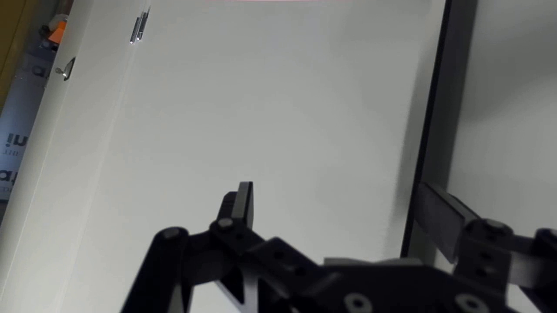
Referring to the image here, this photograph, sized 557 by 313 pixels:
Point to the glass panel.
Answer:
(26, 98)

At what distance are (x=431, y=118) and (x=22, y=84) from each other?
9.605 feet

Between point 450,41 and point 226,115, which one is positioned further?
point 226,115

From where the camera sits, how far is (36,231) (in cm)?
91.5

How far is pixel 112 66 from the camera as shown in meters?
0.76

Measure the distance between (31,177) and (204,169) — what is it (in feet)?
4.17

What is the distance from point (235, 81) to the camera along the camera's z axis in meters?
0.35

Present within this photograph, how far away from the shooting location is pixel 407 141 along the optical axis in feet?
0.64

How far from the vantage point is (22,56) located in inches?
87.63

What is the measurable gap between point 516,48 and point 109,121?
0.71m

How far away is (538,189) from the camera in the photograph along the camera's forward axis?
0.15 m

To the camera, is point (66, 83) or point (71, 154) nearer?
point (71, 154)

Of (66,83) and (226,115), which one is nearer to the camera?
(226,115)

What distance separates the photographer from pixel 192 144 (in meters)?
0.39

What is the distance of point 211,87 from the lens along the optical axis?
1.269 feet

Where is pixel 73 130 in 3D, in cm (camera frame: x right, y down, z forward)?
(-60.1, -7.8, 89.4)

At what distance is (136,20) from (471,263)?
784mm

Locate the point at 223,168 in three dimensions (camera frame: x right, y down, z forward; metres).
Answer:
(-0.056, 0.014, 0.328)
